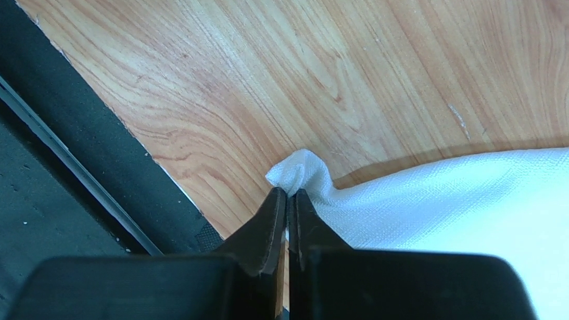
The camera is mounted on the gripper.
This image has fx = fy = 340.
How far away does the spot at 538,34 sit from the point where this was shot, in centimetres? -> The camera is 13.6 centimetres from the spot at 538,34.
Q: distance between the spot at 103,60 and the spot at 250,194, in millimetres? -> Roughly 84 millimetres in a straight line.
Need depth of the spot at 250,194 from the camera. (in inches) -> Depth: 6.0 inches.
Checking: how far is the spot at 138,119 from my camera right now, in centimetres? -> Around 14.5 centimetres.
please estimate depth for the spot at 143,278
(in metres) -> The spot at 143,278 sits about 0.033 metres away.
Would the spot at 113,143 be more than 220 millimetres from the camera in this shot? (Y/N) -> N
